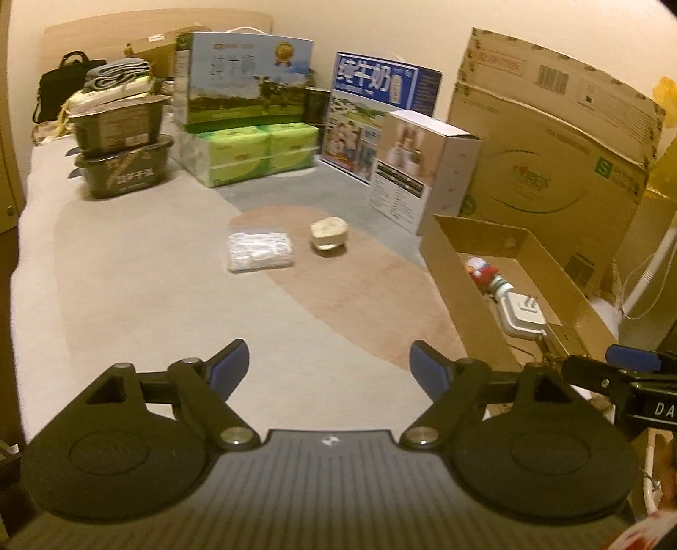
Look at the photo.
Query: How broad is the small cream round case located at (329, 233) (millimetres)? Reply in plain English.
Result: The physical width of the small cream round case located at (329, 233) comes out to 52 millimetres.
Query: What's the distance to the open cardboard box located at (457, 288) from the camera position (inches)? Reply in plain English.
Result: From the viewpoint of this photo, the open cardboard box located at (457, 288) is 14.1 inches away.
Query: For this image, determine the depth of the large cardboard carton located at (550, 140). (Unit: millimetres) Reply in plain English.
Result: Relative to the camera, the large cardboard carton located at (550, 140) sits at a depth of 397 millimetres.
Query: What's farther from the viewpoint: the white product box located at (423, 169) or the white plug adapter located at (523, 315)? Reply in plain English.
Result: In this photo, of the white product box located at (423, 169) and the white plug adapter located at (523, 315), the more distant one is the white product box.
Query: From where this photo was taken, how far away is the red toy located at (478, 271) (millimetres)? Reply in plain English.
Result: In camera coordinates, the red toy located at (478, 271) has a depth of 391 millimetres.
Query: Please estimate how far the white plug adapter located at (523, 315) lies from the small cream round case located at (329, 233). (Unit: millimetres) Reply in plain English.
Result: Between the white plug adapter located at (523, 315) and the small cream round case located at (329, 233), the distance is 281 millimetres.
